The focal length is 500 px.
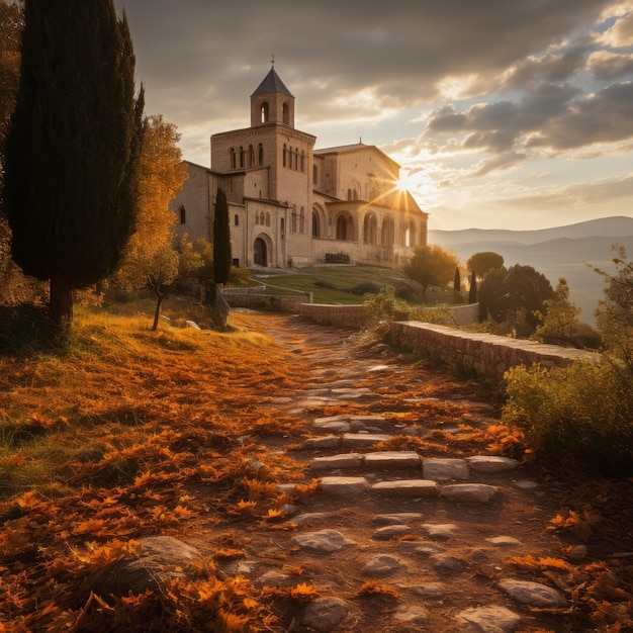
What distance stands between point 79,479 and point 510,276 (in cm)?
4576

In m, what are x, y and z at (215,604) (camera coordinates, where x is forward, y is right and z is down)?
(2.48, -0.50, 1.42)

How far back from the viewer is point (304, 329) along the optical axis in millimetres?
20859

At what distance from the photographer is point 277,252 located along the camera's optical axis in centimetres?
5019

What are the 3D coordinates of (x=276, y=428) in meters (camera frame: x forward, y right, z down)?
(6.07, -0.48, 1.35)

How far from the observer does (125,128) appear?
31.0ft

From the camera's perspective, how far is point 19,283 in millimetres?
9195

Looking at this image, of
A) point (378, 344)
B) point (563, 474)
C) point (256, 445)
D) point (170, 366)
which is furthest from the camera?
point (378, 344)

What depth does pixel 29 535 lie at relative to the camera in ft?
11.6

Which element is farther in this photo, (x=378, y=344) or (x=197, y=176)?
(x=197, y=176)

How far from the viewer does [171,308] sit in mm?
21094

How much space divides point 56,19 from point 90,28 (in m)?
0.55

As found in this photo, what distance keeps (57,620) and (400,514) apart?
7.61ft

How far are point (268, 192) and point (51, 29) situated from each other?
146ft

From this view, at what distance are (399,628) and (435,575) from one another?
54cm

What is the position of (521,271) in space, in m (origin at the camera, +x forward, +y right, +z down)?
(45.22, 18.44, -4.05)

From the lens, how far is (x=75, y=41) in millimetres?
8742

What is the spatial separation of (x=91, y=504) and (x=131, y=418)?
2422 mm

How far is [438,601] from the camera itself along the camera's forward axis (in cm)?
267

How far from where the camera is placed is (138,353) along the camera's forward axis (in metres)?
9.66

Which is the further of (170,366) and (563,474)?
(170,366)

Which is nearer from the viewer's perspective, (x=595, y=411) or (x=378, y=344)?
(x=595, y=411)

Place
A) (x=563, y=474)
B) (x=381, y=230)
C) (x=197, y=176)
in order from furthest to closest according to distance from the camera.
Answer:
(x=381, y=230) → (x=197, y=176) → (x=563, y=474)
